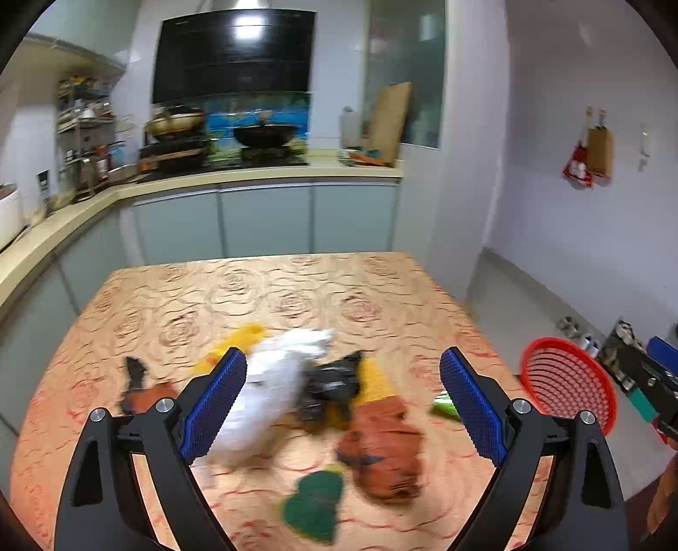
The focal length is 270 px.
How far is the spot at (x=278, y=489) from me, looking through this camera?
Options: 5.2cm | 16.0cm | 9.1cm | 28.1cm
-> 16.0cm
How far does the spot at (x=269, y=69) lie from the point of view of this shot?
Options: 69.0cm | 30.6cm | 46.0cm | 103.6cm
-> 103.6cm
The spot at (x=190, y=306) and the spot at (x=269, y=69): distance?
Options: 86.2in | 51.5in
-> 51.5in
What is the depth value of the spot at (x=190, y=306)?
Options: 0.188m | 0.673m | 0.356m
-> 0.356m
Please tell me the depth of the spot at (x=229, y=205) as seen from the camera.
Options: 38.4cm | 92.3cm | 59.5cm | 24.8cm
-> 92.3cm
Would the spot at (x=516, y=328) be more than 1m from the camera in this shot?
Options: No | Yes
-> Yes
